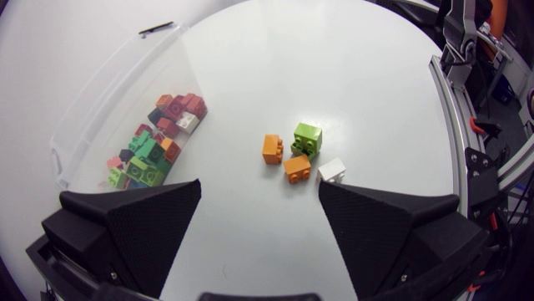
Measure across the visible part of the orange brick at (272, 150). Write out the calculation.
True size ~ 4.4 cm
Endpoints: (272, 134), (272, 165)
Size in pixels = 165 - 134 = 31 px
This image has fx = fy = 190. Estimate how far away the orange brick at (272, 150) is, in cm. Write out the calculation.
Distance = focal length * true size / size in pixels = 190 * 4.4 / 31 = 27.0 cm
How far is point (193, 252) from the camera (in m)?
0.22
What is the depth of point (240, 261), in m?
0.20
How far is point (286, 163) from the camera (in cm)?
23.6
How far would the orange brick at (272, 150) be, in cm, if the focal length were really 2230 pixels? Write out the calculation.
Distance = focal length * true size / size in pixels = 2230 * 4.4 / 31 = 316.5 cm
